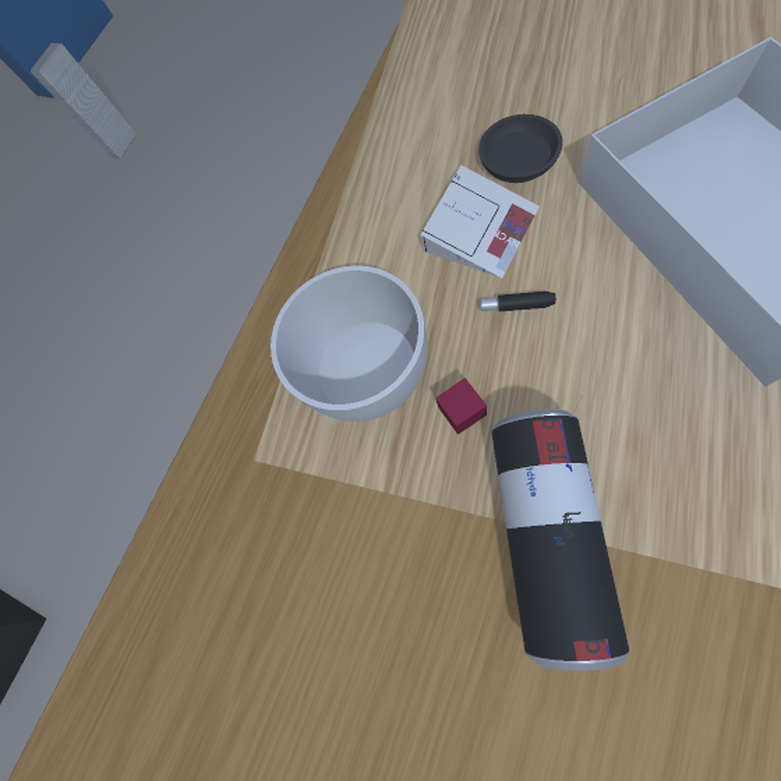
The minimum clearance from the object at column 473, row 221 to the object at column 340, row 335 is 62 mm.
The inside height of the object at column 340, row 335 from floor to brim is 58 mm.
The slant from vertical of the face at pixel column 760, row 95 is 0 degrees.
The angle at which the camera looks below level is 68 degrees.
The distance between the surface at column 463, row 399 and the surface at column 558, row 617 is 136 mm.
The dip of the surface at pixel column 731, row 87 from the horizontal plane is 90 degrees.
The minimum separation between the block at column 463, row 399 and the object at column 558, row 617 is 14 mm.
